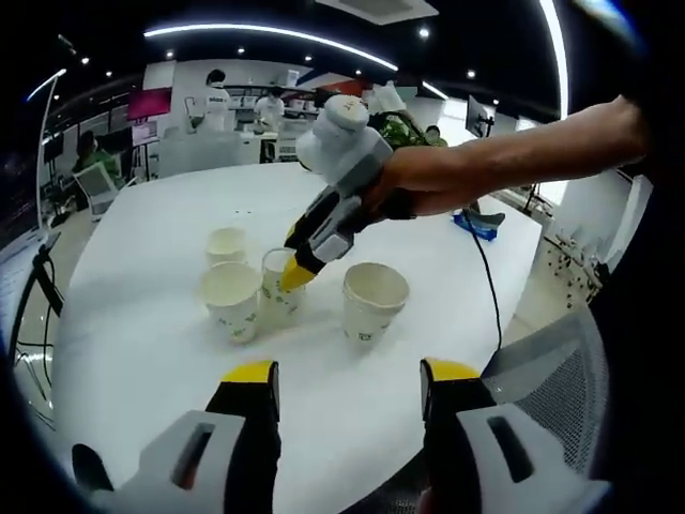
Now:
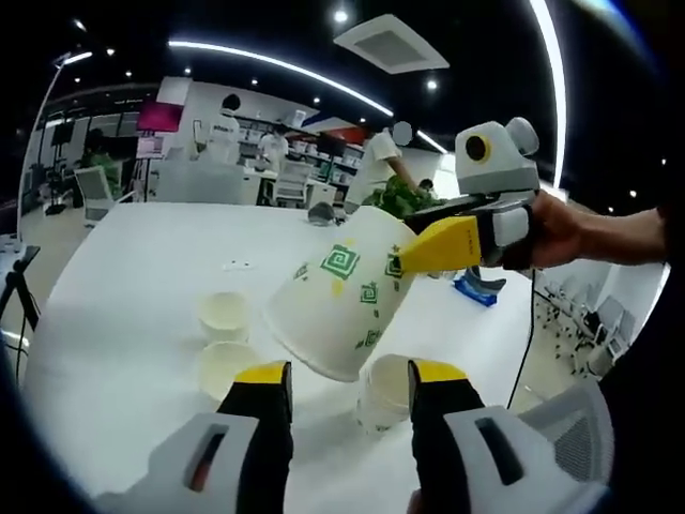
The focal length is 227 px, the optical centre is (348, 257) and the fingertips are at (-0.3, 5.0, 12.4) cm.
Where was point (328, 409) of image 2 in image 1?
[317, 324]
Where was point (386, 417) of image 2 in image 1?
[368, 320]
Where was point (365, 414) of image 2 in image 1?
[349, 324]
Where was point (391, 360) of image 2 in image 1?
[374, 268]
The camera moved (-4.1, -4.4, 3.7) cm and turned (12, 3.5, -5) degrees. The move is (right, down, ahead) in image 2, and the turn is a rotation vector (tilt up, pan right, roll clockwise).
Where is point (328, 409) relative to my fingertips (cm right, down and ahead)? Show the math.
In image 1: (317, 324)
Lens distortion: too large to triangulate
Estimated depth ≈ 24.1 cm
Right of the camera ≈ -2.6 cm
Down from the camera ≈ 19.4 cm
From the fingertips = (right, down, depth) - fingertips = (-2.6, 19.4, 24.1) - (-0.3, 5.0, 12.4) = (-2.3, 14.4, 11.7) cm
Is that point where the fingertips would close? no
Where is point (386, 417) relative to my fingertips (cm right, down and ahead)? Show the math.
In image 1: (368, 320)
Lens distortion: too large to triangulate
Estimated depth ≈ 18.8 cm
Right of the camera ≈ 4.0 cm
Down from the camera ≈ 16.4 cm
From the fingertips = (right, down, depth) - fingertips = (4.0, 16.4, 18.8) - (-0.3, 5.0, 12.4) = (4.3, 11.4, 6.4) cm
Is that point where the fingertips would close? no
